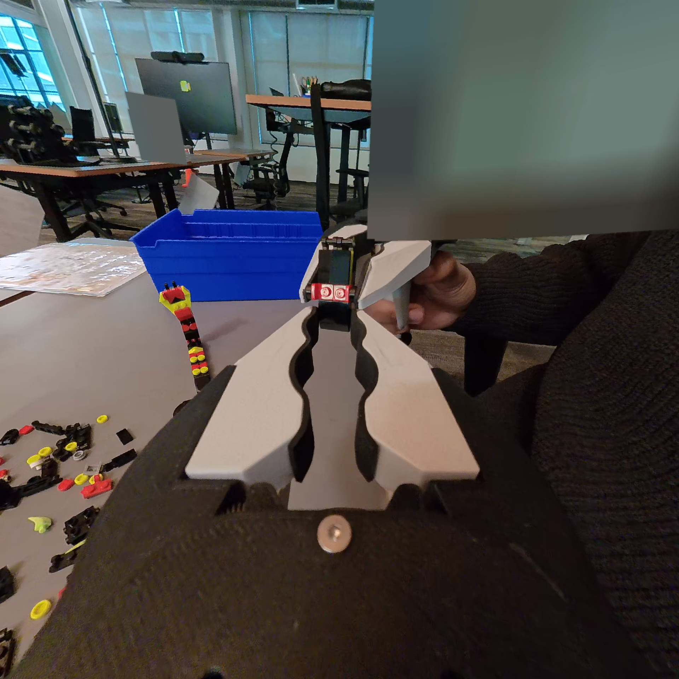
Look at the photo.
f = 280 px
Input: Taking the point at (653, 619) as the reference, how far behind it is the point at (447, 359) in depth?
[A] 1397 mm
[B] 4102 mm
[C] 2394 mm
Output: [A]
Input: The point at (652, 252) nearer to the lens than the point at (227, 2)?
[A] No
[B] Yes
Output: [B]
Input: Is the separation between the point at (241, 238) and the camera under 300 mm?
[A] Yes
[B] No
Output: [B]
Input: Which is further off, the point at (110, 318) or the point at (333, 193)?
[A] the point at (110, 318)
[B] the point at (333, 193)
Output: [B]
Input: Q: distance between the point at (653, 619) and the point at (110, 318)?
[A] 561 mm
[B] 273 mm
[C] 133 mm
[D] 65 mm
Output: [A]
